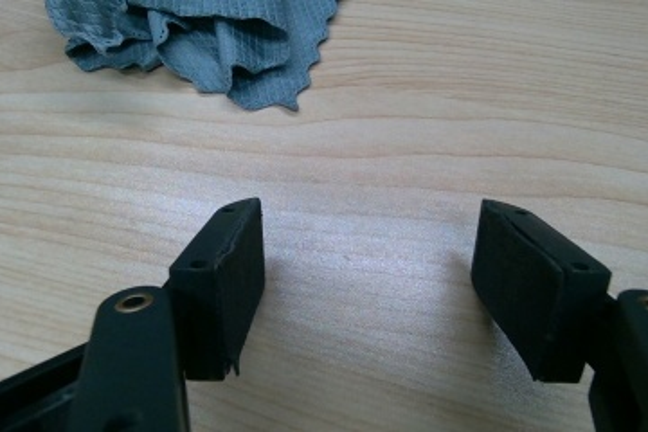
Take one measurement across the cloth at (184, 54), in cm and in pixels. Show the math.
Real size: about 9.6 cm
Endpoints: (67, 54), (319, 54)
Apparent size = 319 - 67 = 252 px
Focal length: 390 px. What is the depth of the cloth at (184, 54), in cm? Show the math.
Distance from the camera = focal length * real size / apparent size = 390 * 9.6 / 252 = 14.9 cm
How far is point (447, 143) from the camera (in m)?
0.129
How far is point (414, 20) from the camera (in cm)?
16.1
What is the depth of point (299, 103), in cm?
13.8
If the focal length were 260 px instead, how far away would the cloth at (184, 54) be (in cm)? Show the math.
Distance from the camera = focal length * real size / apparent size = 260 * 9.6 / 252 = 9.9 cm
